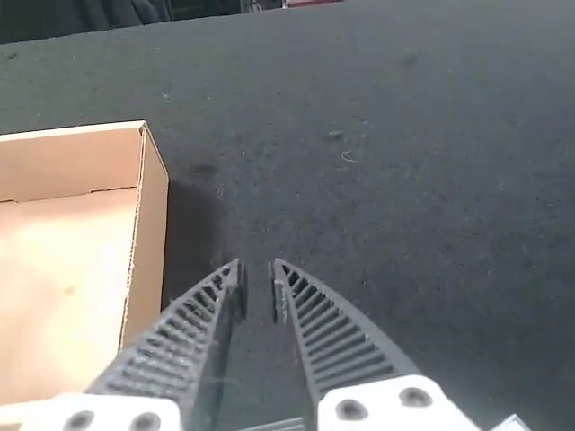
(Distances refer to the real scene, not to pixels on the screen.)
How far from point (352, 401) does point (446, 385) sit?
0.14 meters

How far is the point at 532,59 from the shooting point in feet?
0.99

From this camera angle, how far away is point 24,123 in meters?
0.31

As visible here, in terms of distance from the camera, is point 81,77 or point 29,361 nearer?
point 29,361

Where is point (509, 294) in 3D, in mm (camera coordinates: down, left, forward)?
(42, -116, 209)

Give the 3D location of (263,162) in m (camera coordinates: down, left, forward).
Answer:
(-0.033, 0.012, 0.269)

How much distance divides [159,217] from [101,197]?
5.8 centimetres

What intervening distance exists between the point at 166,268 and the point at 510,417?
18.5 centimetres

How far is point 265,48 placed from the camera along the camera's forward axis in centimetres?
33.9

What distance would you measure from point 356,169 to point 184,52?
0.621ft

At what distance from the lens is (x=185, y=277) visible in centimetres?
22.9

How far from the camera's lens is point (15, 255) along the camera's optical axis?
25.3 cm

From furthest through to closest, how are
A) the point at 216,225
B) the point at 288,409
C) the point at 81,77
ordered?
the point at 81,77
the point at 216,225
the point at 288,409

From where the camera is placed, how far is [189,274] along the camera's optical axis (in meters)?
0.23

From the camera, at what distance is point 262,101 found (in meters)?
0.30

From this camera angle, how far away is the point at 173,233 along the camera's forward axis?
9.70 inches

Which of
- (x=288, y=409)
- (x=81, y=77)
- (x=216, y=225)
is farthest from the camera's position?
(x=81, y=77)

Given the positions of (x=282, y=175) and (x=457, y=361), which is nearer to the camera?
(x=457, y=361)

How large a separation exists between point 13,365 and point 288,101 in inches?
9.21

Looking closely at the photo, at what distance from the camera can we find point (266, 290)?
0.22 metres

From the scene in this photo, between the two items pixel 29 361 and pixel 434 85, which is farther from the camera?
pixel 434 85

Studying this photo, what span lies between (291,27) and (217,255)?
0.22 metres

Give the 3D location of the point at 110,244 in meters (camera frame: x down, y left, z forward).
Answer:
(0.020, 0.106, 0.251)
